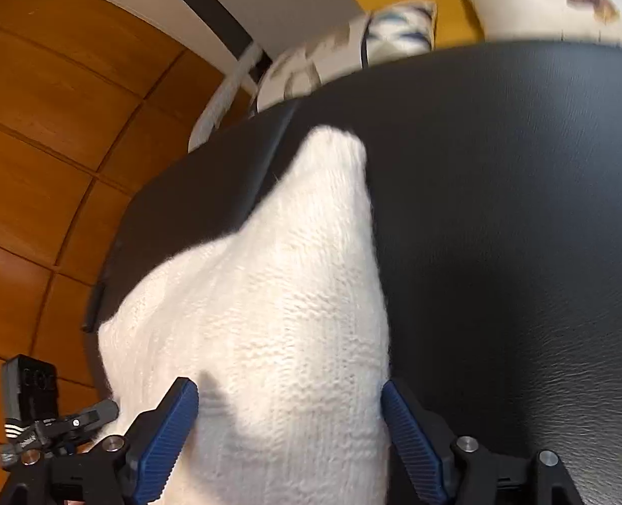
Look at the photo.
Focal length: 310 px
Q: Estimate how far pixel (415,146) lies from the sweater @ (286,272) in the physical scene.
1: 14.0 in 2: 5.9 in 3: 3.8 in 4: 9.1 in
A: 2: 5.9 in
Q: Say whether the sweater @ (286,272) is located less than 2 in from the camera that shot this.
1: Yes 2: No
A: 2: No
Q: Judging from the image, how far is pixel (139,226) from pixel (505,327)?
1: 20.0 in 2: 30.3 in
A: 2: 30.3 in
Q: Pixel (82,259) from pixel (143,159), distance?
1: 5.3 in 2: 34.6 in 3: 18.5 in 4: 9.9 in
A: 3: 18.5 in
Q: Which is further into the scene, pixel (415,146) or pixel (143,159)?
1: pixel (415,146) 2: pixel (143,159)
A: 2: pixel (143,159)
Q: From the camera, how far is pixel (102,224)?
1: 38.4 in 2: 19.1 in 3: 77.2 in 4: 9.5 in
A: 1: 38.4 in
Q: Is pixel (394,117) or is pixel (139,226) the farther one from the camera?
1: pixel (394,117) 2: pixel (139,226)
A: 2: pixel (139,226)
